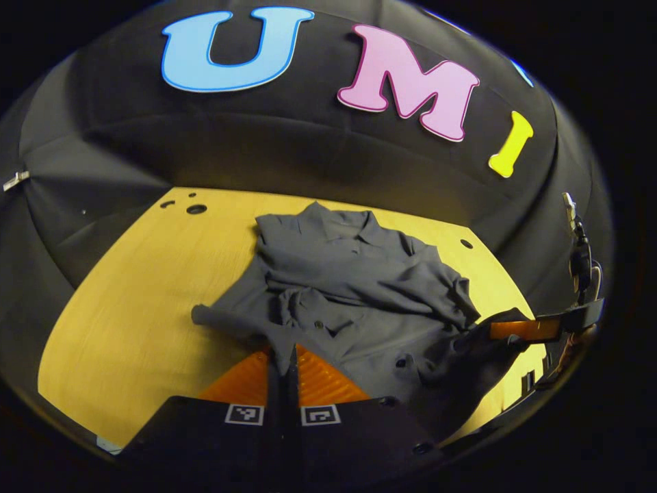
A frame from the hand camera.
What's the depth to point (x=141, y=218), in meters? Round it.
0.37 meters
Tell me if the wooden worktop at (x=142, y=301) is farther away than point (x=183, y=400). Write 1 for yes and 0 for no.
1
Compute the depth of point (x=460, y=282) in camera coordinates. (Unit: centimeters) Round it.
36 centimeters
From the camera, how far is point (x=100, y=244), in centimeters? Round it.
39 centimeters
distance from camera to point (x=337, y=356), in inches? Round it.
9 inches
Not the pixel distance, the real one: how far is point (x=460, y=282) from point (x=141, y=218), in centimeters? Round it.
71 centimeters
